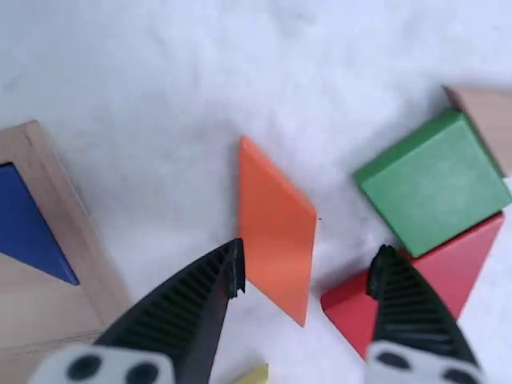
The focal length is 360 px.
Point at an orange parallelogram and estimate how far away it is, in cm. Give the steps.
Position in the image: (276, 227)
Edge pixels: (238, 231), (315, 232)
Size in the image = √((315 − 238)² + (232 − 231)²) = 77 px
Actual size ≈ 2.5 cm
Distance = focal length × actual size / size in the image = 360 × 2.5 / 77 = 11.7 cm
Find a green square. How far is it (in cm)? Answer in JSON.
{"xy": [432, 195], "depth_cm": 10.7}
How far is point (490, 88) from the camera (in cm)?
10.0
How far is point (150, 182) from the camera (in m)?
0.12
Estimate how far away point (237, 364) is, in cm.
15.3
